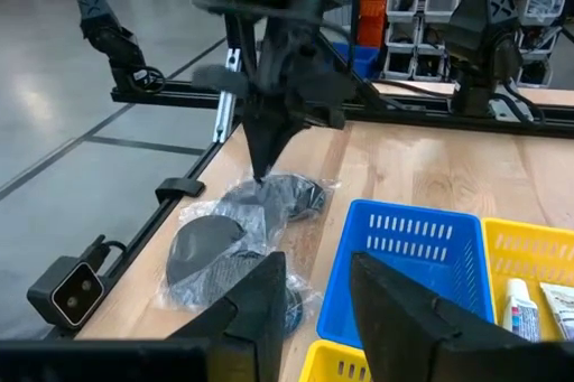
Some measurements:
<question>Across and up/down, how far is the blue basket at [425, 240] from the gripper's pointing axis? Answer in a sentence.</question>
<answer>Aligning the claw with the blue basket at [425, 240] in the end effector's frame takes 127 mm to the right and 99 mm down.</answer>
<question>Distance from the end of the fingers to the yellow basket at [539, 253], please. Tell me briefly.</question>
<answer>Looks like 299 mm.</answer>
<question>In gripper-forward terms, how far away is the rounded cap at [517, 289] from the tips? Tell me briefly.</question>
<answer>Roughly 162 mm ahead of the tips.</answer>
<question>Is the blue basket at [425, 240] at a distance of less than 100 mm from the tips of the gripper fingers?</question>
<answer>No.</answer>
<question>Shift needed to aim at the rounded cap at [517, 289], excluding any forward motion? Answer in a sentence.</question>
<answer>Shift it 188 mm to the right and 118 mm down.</answer>
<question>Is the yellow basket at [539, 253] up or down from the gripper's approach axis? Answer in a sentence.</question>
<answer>To aim directly at the yellow basket at [539, 253], the end effector must shift, in its own frame, down.</answer>
